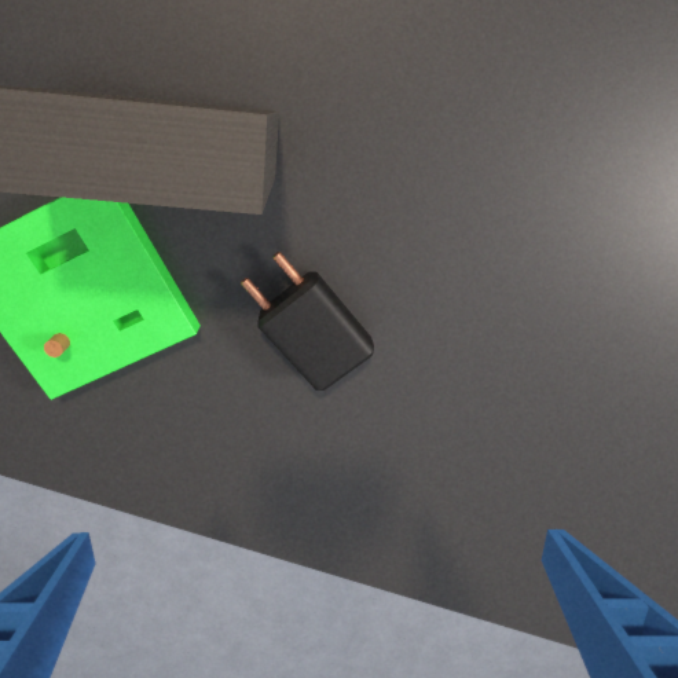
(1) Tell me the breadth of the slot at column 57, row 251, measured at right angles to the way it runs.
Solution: 1.1 centimeters
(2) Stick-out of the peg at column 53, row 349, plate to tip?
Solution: 0.9 centimeters
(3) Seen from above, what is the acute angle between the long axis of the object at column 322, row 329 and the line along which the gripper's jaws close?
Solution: 52°
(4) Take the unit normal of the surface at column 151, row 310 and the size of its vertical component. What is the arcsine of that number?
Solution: 90°
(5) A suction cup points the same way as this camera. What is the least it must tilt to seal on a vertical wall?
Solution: 66°
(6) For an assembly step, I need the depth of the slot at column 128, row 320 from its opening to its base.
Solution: 0.8 centimeters
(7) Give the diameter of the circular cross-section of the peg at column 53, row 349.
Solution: 0.8 centimeters
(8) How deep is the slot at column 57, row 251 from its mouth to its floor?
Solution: 1.0 centimeters
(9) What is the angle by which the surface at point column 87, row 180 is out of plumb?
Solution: 90°
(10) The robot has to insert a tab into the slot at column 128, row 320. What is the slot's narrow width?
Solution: 0.6 centimeters
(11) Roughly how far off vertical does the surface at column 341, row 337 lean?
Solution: 89°
